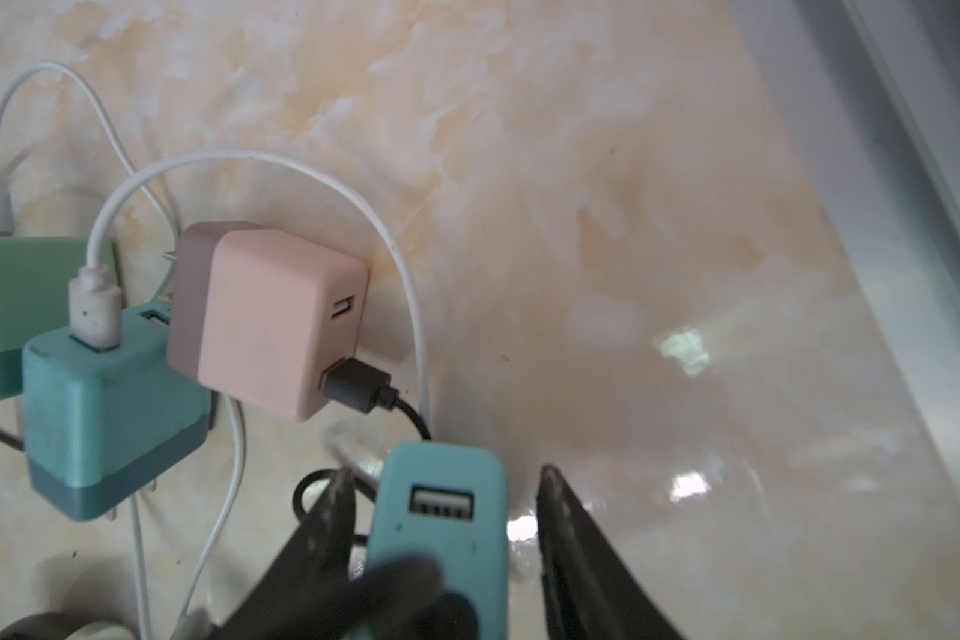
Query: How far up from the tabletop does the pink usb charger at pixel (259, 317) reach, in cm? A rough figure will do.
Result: 3 centimeters.
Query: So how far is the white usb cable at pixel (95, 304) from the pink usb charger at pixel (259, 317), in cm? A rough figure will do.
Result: 4 centimeters.
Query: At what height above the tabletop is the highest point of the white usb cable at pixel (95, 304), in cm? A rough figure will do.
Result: 4 centimeters.
